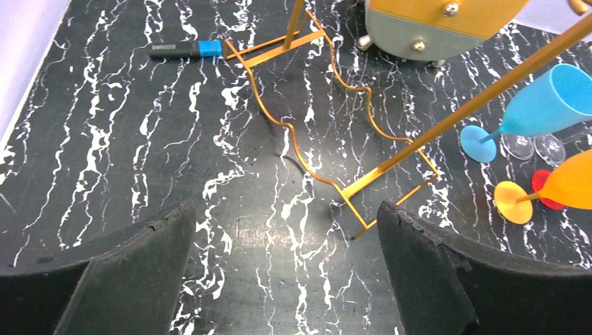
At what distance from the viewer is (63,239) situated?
0.34 meters

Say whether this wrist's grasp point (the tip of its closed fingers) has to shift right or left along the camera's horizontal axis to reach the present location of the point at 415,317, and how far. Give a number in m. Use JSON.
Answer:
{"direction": "right", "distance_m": 0.046}

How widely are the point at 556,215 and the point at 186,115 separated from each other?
0.64m

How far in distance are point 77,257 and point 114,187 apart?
0.34m

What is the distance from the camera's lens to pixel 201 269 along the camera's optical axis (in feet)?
1.19

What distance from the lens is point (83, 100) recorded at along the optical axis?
40.5 cm

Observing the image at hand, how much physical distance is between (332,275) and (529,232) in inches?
14.08

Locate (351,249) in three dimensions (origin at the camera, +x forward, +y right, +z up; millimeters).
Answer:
(415, 84, -109)

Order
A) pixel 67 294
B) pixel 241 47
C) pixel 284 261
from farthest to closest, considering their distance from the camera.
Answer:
pixel 241 47, pixel 284 261, pixel 67 294

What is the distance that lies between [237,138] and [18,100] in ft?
0.93

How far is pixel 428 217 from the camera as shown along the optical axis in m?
0.46

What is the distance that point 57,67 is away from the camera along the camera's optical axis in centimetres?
41.3

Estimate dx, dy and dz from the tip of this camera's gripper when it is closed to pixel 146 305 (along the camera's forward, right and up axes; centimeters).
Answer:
(-5.2, -4.5, -2.6)

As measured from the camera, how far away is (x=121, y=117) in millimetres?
408

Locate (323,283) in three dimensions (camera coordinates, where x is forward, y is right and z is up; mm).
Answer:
(390, 43, -147)

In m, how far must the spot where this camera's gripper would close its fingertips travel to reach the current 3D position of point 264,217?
0.26

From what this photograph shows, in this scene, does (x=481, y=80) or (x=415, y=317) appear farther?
(x=481, y=80)

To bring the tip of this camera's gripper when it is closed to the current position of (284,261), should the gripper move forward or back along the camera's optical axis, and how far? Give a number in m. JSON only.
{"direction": "forward", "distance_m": 0.240}

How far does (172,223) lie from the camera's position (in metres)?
0.12

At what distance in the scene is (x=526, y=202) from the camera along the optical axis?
51.3 cm

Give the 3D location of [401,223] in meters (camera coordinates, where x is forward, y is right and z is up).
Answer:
(0.118, 0.043, -0.021)

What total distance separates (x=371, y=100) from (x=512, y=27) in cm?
47.9

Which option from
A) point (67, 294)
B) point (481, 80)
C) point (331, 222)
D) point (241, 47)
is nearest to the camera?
point (67, 294)

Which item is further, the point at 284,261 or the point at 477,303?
the point at 284,261

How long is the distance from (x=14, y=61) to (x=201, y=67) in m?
0.24

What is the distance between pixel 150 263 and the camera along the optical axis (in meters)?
0.10

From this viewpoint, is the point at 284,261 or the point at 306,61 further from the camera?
the point at 306,61
